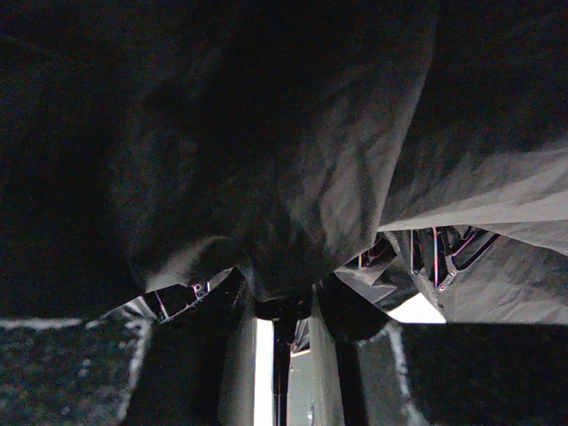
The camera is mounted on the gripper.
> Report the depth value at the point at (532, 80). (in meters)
Roughly 0.097 m.
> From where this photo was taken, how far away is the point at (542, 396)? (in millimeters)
30 mm or so.
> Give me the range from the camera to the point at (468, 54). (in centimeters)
I'd estimate 9.9 cm.
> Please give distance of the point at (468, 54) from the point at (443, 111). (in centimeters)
Somewhere around 1.7 cm.
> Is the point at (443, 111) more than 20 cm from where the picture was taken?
No
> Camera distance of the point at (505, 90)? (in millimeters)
99 mm, roughly.
